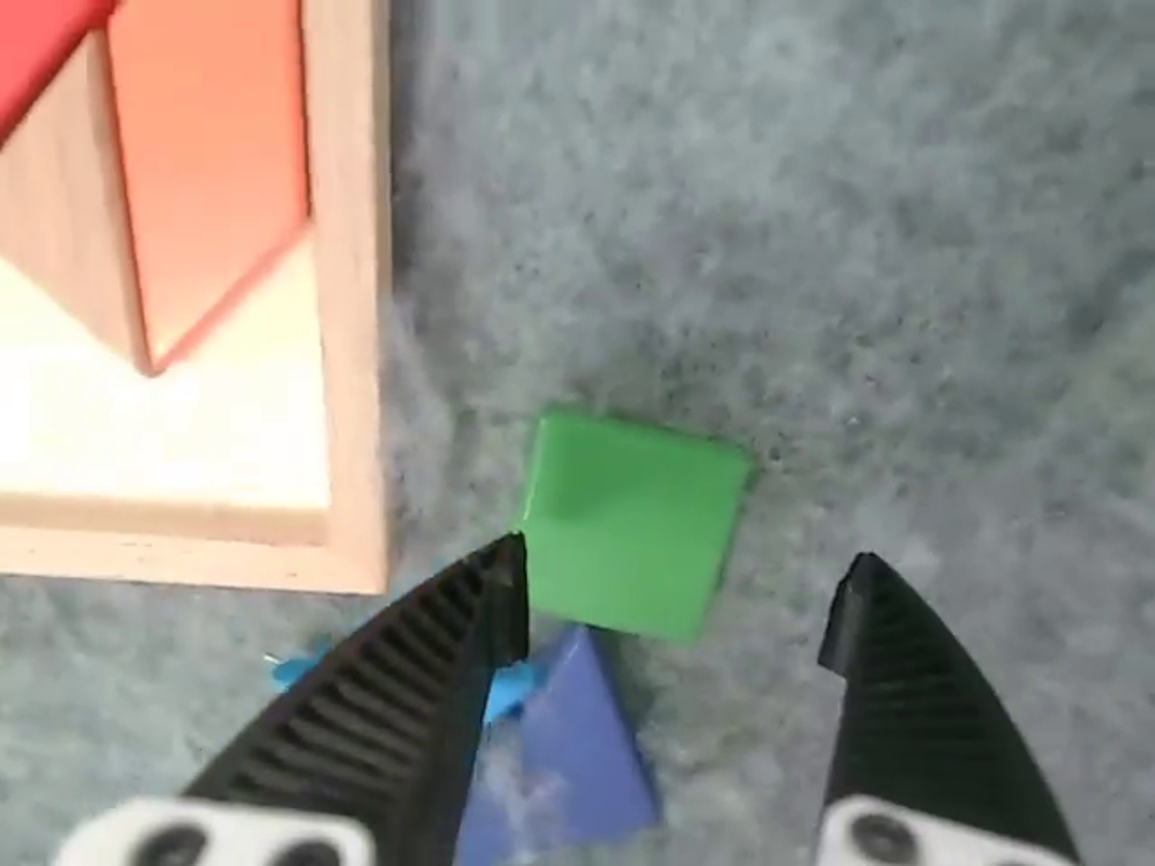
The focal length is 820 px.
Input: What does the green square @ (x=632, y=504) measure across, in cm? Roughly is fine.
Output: 3 cm.
